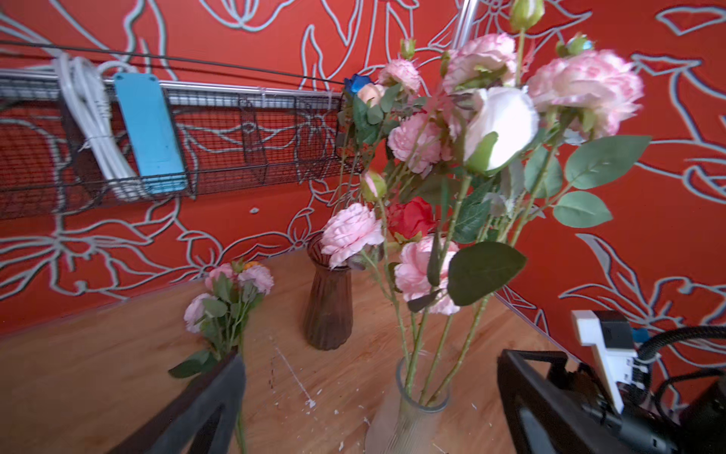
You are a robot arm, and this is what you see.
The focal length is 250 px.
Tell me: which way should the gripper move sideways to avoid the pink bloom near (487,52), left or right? left
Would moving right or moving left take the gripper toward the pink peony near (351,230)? left
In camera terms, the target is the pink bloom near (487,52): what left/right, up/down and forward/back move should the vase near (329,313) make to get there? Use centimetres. right by 18.2 cm, then up by 30.4 cm, then back by 24.3 cm
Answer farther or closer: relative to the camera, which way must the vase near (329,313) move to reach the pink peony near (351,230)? closer
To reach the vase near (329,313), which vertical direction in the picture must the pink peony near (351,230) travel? down
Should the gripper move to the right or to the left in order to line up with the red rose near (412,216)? right
